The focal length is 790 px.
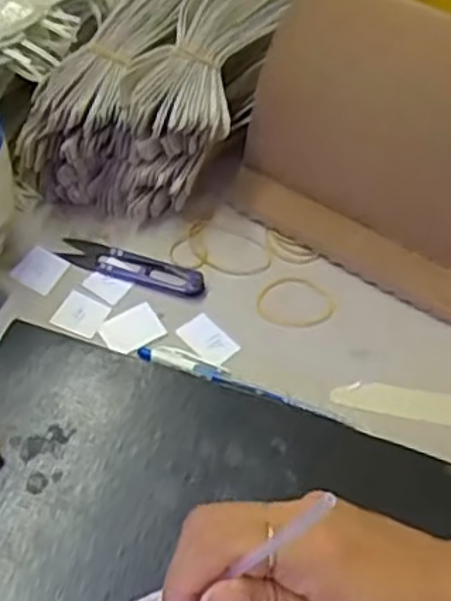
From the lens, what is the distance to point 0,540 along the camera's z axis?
1.274ft

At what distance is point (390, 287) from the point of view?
1.693 ft

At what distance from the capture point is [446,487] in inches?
16.46

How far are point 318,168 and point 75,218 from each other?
0.17m

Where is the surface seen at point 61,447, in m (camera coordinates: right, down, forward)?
(-0.088, 0.079, 0.420)

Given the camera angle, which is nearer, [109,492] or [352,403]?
[109,492]

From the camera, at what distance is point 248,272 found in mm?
522

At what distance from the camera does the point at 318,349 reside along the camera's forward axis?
49.0 cm

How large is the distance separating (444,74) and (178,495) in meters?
0.30

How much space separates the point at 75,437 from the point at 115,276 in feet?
0.42

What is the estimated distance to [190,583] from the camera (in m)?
0.28

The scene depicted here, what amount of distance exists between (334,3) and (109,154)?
169 millimetres

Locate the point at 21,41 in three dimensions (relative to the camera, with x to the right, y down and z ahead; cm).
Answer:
(-12.8, -16.2, 49.7)

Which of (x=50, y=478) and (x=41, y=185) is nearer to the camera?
(x=50, y=478)

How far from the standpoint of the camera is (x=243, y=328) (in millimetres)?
496

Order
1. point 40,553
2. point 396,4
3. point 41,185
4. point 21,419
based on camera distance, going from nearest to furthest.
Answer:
point 40,553 → point 21,419 → point 396,4 → point 41,185

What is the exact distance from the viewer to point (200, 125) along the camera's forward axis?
1.610 ft

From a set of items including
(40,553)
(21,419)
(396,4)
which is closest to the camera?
(40,553)

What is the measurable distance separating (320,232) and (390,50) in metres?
0.12

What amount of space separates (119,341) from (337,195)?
176mm

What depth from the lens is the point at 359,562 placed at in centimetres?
28.5

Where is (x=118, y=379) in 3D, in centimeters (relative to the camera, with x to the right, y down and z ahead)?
(-6.1, 4.5, 44.5)

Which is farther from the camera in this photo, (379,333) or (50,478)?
(379,333)
